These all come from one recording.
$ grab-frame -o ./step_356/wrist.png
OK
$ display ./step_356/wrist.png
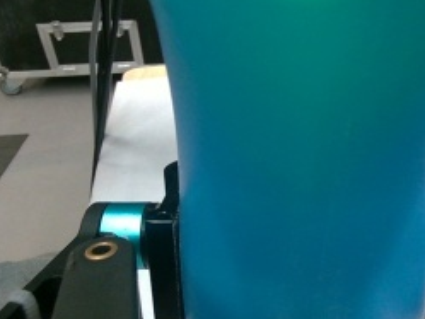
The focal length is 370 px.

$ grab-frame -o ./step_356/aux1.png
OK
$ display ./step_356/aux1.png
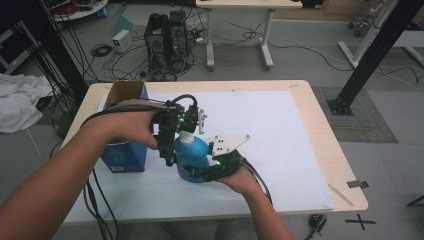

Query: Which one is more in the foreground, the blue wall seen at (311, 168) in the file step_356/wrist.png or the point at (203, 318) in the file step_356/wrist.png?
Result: blue wall seen at (311, 168) in the file step_356/wrist.png
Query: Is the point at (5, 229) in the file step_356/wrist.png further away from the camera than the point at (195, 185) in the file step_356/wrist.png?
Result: yes
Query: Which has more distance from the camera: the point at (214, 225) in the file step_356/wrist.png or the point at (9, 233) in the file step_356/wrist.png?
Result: point at (9, 233) in the file step_356/wrist.png
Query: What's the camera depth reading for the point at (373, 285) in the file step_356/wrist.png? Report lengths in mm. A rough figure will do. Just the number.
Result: 62
